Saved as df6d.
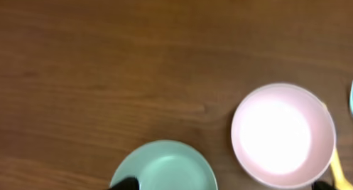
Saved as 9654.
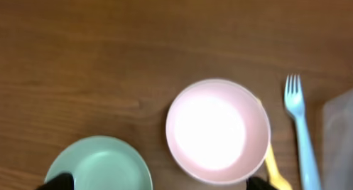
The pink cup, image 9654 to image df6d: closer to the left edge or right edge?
Right edge.
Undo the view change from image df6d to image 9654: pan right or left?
Left.
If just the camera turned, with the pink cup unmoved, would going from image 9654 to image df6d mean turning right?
No.
